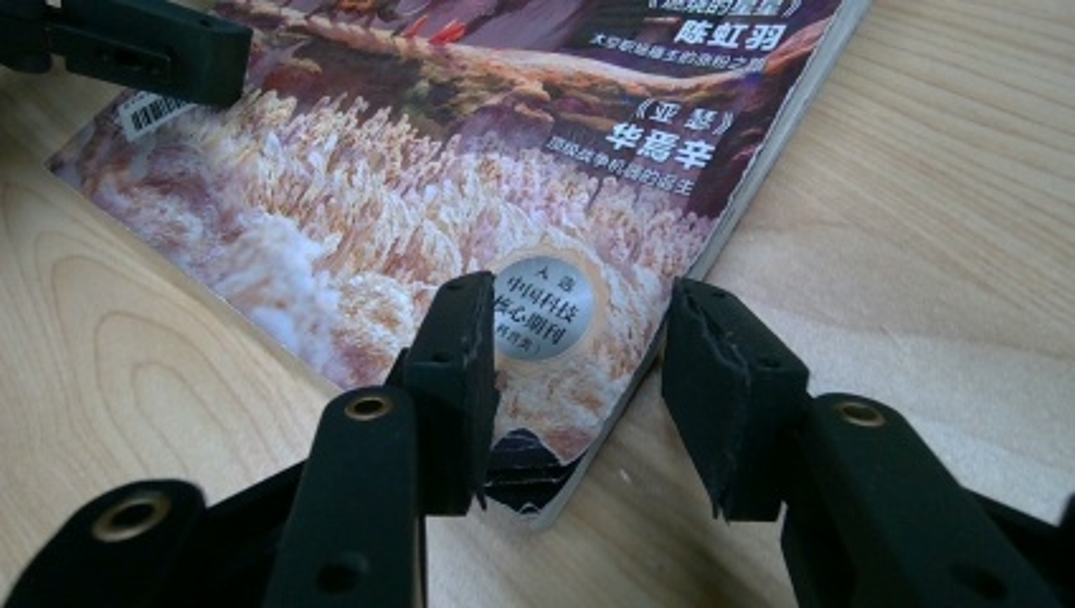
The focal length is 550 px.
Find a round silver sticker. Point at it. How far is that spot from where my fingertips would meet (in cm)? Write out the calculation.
Where the fingertips would meet: at (580, 335), depth ≈ 11.2 cm
Round silver sticker: at (543, 307), depth ≈ 10.1 cm
Forward = object depth - fingertip depth = 10.1 - 11.2 = -1.1 cm
Right of the fingertips ≈ -0.7 cm
Down from the fingertips ≈ -0.6 cm
Distance = √(forward² + right² + down²) = √((-1.1)² + (-0.7)² + (-0.6)²) = 1.4 cm
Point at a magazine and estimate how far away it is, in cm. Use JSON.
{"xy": [536, 140], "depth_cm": 12.9}
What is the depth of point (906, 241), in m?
0.11
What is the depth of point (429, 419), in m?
0.07
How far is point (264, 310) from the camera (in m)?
0.13
